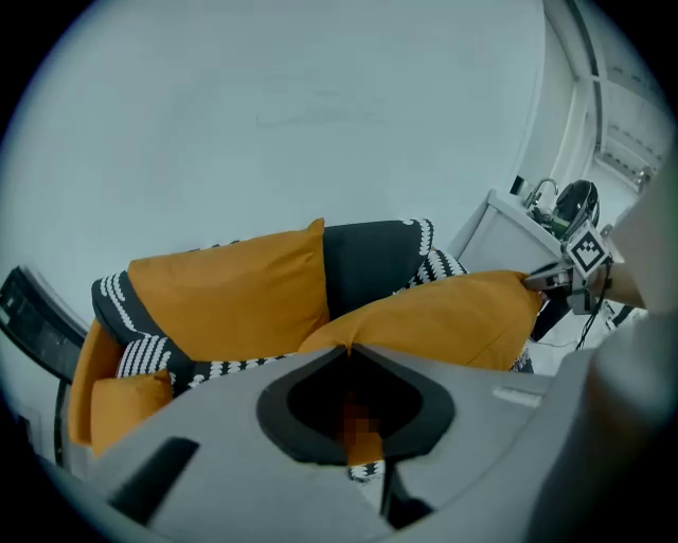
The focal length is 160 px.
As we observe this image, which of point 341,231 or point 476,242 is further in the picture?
point 476,242

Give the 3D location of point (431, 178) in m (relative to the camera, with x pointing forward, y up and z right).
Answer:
(0.464, 0.308, 0.299)

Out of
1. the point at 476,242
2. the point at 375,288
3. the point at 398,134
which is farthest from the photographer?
the point at 476,242

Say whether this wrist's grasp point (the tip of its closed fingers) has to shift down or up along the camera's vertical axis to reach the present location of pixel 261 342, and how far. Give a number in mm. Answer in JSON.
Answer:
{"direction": "down", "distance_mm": 139}

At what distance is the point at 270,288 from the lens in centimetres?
29.3

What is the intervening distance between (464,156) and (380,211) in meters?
0.385

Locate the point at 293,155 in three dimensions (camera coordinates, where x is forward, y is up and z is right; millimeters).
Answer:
(326, 271, -119)

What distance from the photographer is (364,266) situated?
52.4cm

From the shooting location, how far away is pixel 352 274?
1.716 ft

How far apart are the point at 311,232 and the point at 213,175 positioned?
0.968 ft

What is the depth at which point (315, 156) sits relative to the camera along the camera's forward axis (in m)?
0.342

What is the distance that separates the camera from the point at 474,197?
1.870ft

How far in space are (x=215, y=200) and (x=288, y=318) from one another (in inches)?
14.03

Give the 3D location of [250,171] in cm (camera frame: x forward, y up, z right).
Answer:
(31.9, 23.5, -22.4)

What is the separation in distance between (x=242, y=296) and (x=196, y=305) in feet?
0.374

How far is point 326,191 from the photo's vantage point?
41.3 cm

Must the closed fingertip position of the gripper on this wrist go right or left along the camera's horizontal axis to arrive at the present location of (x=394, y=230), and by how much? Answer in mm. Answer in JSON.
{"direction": "right", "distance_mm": 162}

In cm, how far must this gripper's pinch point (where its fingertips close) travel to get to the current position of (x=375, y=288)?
49.8

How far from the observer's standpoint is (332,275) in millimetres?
504

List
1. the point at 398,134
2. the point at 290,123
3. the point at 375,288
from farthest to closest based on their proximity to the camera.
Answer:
the point at 375,288 → the point at 398,134 → the point at 290,123

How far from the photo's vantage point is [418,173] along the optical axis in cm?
44.0

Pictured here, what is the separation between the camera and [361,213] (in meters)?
0.493

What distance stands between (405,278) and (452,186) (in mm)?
408

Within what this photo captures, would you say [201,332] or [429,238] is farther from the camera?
[429,238]

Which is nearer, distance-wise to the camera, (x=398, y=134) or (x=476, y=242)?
(x=398, y=134)

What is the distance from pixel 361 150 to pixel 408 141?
14.4 centimetres

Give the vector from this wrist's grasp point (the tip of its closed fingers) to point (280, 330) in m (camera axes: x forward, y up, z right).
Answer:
(0.258, -0.099, -0.166)
